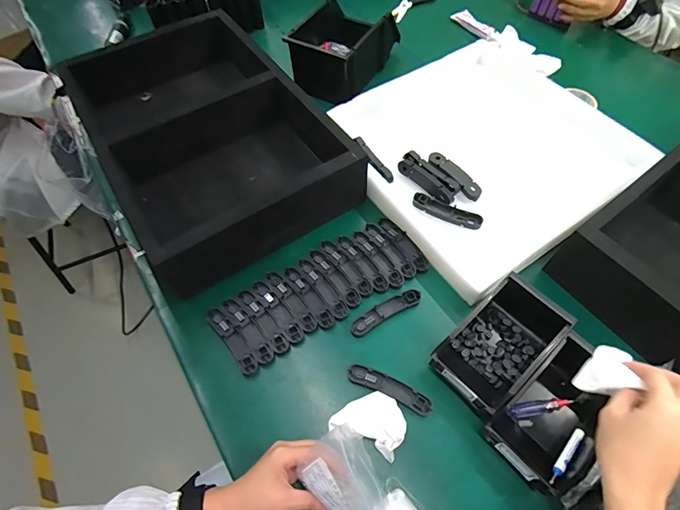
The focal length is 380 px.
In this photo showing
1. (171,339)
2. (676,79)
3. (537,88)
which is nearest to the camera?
(171,339)

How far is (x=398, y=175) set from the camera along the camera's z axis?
2.294 feet

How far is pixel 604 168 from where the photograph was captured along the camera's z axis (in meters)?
0.689

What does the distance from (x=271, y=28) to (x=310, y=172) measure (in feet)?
2.341

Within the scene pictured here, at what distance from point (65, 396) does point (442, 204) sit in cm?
156.6

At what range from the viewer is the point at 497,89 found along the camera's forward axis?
81.6cm

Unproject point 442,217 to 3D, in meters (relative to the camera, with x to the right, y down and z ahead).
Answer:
(0.179, -0.065, 0.664)

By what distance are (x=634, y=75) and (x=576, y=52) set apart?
16.9cm

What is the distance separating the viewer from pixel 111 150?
651mm

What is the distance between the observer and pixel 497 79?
835 millimetres

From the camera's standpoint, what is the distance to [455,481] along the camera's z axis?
18.68 inches

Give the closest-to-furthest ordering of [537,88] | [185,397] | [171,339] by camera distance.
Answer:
[171,339] < [537,88] < [185,397]

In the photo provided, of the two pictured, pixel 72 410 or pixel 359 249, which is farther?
pixel 72 410

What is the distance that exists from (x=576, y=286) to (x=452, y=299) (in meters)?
0.201

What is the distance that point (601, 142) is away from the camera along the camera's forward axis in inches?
28.51

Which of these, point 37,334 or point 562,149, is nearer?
point 562,149

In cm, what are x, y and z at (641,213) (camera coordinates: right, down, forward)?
(52.4, -7.2, 65.6)

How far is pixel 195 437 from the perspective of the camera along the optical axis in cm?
163.9

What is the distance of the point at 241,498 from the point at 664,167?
755mm

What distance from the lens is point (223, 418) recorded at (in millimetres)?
522

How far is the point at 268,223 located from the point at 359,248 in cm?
15.9

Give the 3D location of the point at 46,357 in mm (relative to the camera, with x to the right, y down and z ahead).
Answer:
(-1141, 400, 1476)

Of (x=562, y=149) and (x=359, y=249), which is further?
(x=562, y=149)
